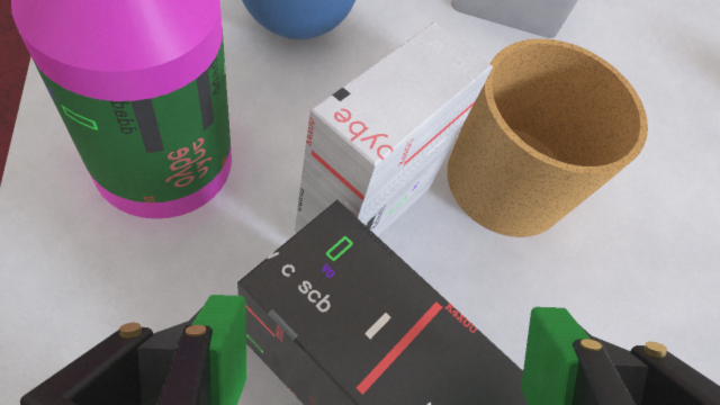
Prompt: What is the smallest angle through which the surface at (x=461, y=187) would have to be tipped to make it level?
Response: 86 deg.

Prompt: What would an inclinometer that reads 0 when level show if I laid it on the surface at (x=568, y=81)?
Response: 87 deg.

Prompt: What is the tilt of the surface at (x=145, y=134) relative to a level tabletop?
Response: 90 deg.

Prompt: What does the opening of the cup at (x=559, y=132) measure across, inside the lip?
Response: 6.6 centimetres.

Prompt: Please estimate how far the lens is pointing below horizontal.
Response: 59 deg.

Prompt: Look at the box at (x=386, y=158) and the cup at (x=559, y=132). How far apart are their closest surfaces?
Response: 0.8 centimetres.

